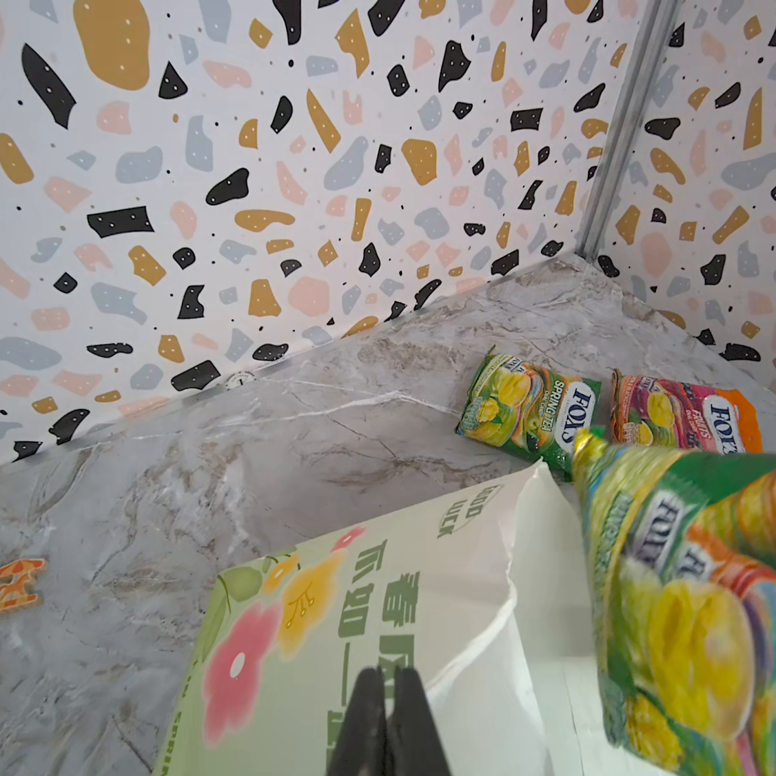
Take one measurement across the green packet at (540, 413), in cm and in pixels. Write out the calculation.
Physical span ≈ 12.8 cm
Endpoints: (471, 384), (579, 429)
Span in pixels = √((579 − 471)² + (429 − 384)²) = 117 px
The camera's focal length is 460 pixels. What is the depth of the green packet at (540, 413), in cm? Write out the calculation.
Depth = focal length × physical span / span in pixels = 460 × 12.8 / 117 = 50.3 cm
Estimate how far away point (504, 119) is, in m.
0.589
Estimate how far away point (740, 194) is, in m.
0.596
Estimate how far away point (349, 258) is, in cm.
60.4
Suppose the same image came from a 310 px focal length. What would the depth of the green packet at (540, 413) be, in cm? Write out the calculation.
Depth = focal length × physical span / span in pixels = 310 × 12.8 / 117 = 33.9 cm
